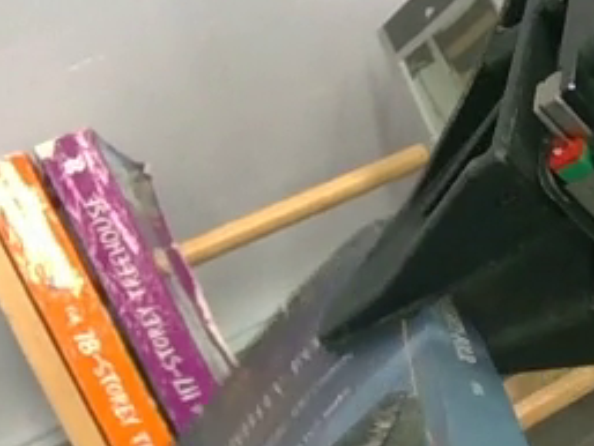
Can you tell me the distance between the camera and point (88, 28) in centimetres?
55.9

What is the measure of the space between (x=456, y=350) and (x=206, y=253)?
1.234 feet

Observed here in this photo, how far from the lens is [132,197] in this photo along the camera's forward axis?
472 millimetres

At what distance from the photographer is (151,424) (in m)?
0.430

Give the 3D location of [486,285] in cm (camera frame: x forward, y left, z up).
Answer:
(22.3, -4.3, -1.4)

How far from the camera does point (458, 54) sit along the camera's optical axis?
0.547m

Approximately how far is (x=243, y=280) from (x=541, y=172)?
1.667 ft

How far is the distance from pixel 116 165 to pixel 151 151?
0.454 feet

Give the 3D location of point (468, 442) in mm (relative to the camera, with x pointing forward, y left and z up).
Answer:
(185, -32, -41)

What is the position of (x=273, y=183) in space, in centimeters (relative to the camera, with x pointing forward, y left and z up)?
(67.2, 1.1, 2.5)

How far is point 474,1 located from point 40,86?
0.229 metres

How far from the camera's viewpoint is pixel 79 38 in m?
0.559

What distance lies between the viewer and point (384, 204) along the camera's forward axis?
73.2cm

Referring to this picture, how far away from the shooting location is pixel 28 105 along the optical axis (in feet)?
1.848

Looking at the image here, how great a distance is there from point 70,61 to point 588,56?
0.412 m

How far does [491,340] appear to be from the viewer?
0.230m

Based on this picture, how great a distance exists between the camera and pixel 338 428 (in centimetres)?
22.4
